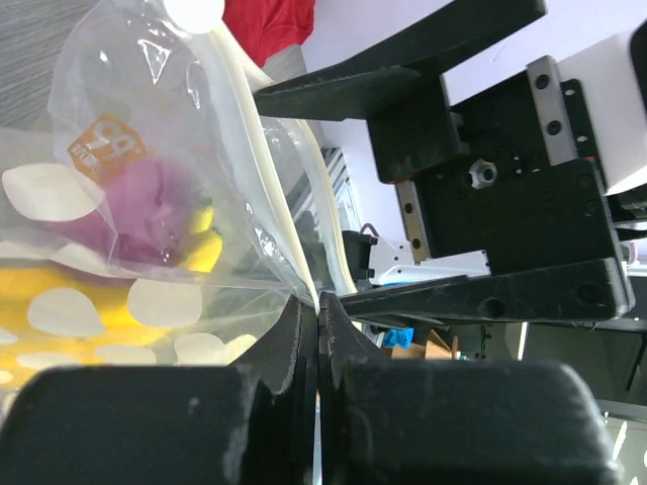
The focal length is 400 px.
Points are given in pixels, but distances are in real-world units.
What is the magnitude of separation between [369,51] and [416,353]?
142.1 centimetres

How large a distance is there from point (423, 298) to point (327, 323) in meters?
0.068

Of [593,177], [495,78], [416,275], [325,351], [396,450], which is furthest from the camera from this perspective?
[495,78]

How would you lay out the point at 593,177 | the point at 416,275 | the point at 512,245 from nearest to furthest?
the point at 593,177 → the point at 512,245 → the point at 416,275

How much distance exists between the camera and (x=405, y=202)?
219mm

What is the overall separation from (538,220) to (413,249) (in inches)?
2.68

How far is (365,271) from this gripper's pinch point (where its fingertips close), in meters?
0.413

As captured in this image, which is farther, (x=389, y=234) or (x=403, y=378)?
(x=389, y=234)

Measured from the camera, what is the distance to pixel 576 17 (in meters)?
0.546

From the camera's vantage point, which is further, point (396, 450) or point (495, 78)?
point (495, 78)

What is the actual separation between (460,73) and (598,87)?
554 millimetres

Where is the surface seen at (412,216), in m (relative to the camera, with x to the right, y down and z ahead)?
(0.048, -0.015, 0.215)

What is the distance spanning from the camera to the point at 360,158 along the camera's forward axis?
2.804 ft

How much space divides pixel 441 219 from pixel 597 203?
0.071 m

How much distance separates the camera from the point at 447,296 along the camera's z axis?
15.8 cm

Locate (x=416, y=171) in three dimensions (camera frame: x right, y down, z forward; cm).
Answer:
(4.6, -3.7, 20.2)

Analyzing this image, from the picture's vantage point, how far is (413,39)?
0.162 m

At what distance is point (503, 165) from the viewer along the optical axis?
0.180m

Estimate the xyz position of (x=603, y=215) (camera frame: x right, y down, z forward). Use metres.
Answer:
(0.104, -0.011, 0.147)

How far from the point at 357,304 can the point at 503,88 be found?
11.6 centimetres

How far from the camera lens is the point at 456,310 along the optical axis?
157mm

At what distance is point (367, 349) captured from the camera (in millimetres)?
87

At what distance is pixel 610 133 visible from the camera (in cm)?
15.2

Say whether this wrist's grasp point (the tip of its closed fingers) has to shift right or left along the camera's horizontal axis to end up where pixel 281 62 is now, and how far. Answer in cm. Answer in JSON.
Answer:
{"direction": "left", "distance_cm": 6.4}

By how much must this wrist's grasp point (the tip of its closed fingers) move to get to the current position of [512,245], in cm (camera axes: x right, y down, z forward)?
(8.7, -1.8, 2.6)

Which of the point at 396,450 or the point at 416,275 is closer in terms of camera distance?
the point at 396,450

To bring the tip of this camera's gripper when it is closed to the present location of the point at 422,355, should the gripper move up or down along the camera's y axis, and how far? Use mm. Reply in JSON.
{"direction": "down", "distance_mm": 384}
